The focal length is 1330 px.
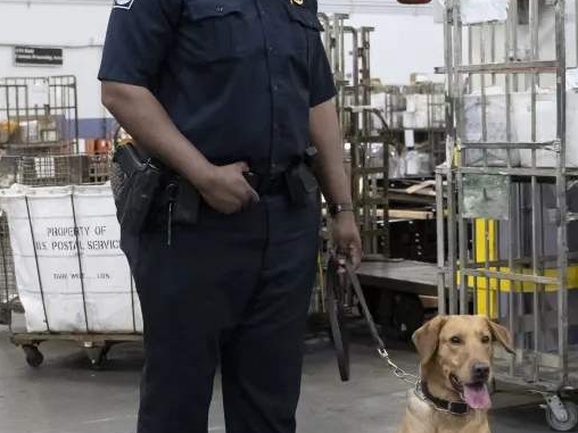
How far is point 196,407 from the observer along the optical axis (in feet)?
10.9

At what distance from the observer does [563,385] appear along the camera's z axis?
5.28 meters

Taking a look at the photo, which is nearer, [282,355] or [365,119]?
[282,355]

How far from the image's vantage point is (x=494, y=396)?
6007mm

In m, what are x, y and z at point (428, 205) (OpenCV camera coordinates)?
(0.95, -0.08, 9.11)

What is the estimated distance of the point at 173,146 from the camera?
311 cm

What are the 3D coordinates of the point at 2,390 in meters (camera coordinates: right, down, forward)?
(-1.38, 0.84, 6.46)

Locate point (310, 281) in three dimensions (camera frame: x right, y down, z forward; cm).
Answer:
(5, 17, 339)

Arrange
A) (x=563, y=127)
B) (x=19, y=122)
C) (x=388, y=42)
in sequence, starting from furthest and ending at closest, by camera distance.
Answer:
(x=388, y=42) → (x=19, y=122) → (x=563, y=127)

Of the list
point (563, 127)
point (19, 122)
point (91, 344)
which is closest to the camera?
point (563, 127)

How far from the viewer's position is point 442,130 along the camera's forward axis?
1450 centimetres

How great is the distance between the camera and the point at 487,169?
5398 millimetres

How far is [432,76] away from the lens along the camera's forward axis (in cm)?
2164

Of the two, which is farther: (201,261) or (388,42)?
(388,42)

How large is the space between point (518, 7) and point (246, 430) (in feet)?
10.9

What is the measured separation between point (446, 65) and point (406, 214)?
3074 millimetres

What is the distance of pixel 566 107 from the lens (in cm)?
520

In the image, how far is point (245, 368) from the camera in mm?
3365

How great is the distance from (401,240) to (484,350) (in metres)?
5.60

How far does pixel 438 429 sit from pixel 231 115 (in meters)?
0.92

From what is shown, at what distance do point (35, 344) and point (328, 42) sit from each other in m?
2.34

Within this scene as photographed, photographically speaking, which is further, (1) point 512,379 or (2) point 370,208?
(2) point 370,208

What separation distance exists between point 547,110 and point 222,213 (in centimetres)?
246
